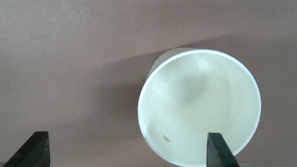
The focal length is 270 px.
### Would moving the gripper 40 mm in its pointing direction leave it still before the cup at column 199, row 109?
Yes.

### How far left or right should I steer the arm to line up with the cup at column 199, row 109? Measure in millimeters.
59 mm to the right, approximately.

